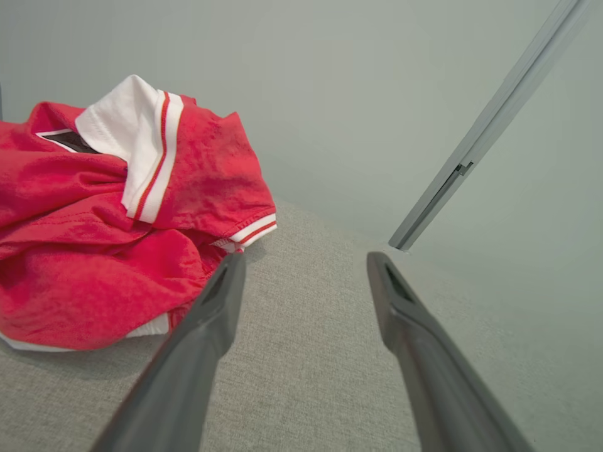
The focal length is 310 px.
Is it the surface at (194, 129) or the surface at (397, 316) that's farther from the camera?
surface at (194, 129)
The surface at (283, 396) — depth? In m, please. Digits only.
0.190
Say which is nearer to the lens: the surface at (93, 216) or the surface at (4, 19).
surface at (93, 216)
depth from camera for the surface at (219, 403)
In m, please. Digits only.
0.173
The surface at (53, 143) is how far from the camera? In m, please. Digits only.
0.199
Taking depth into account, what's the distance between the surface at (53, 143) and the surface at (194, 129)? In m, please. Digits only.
0.096
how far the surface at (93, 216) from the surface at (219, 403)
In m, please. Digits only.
0.124
